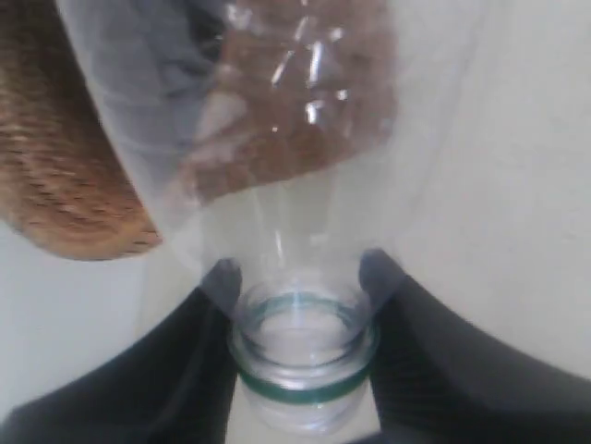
1. Give me the depth of the basket near (65, 176).
28.8 centimetres
2. Give me the depth of the point at (530, 258).
33.9 centimetres
3. Give me the depth of the point at (418, 77).
35.1 centimetres
4. Give me the depth of the point at (49, 109).
31.5 centimetres
